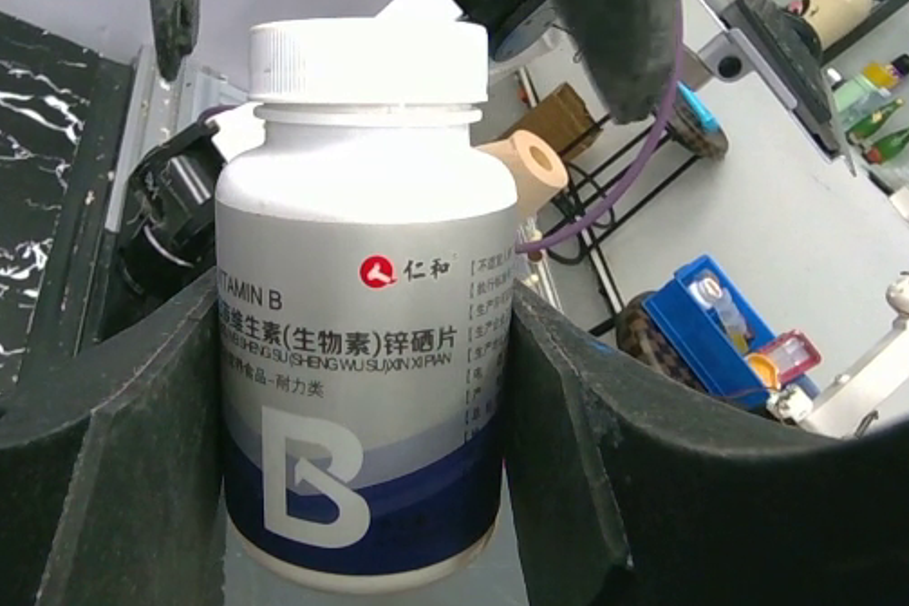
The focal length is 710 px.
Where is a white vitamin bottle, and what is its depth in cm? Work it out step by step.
Position in the image: (364, 228)
Endpoints: (365, 20), (365, 592)
Apparent size = 592 - 20 = 572 px
Real size ≈ 8.5 cm
Distance from the camera = focal length · real size / apparent size = 710 · 8.5 / 572 = 10.6 cm
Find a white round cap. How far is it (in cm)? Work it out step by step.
Position in the image: (356, 62)
Endpoints: (252, 61), (487, 61)
Apparent size = 487 - 252 = 235 px
Real size ≈ 3.6 cm
Distance from the camera = focal length · real size / apparent size = 710 · 3.6 / 235 = 10.9 cm
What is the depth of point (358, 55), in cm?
9.9
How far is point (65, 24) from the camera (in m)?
0.698
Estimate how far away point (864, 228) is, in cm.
203.9
